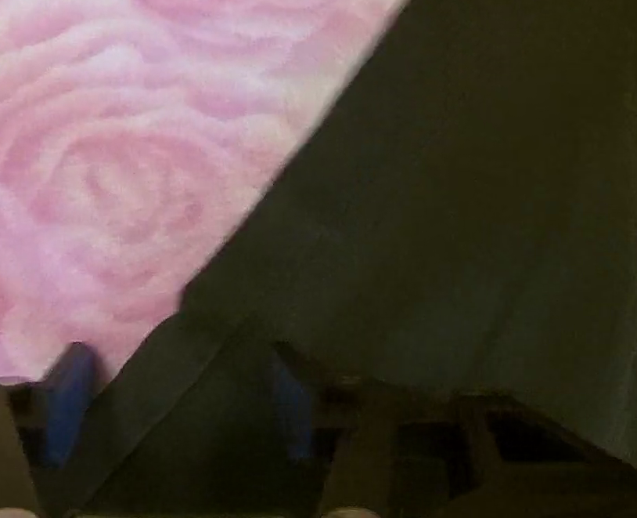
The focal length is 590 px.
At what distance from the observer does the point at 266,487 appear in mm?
140

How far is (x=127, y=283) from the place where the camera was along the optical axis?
153 mm

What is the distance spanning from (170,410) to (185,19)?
12.2cm

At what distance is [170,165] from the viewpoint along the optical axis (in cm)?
16.4

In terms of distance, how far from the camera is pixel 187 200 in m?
0.161

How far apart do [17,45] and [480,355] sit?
0.569 ft

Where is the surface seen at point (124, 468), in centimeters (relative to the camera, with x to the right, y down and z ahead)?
(-4.7, 5.3, 13.6)

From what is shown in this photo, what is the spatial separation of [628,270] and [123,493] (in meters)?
0.164

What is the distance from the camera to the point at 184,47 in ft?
0.574

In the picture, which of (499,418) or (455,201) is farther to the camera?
(455,201)

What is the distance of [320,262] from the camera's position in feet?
0.531

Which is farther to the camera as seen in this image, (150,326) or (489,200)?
(489,200)

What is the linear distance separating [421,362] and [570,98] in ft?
0.352

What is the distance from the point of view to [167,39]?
175mm

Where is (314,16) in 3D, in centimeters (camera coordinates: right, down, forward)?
(0.1, -7.9, 18.4)

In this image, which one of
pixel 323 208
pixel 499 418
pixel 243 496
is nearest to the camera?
pixel 499 418

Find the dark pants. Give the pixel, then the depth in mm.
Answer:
(551, 157), 181 mm

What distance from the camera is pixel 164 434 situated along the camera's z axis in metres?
0.140
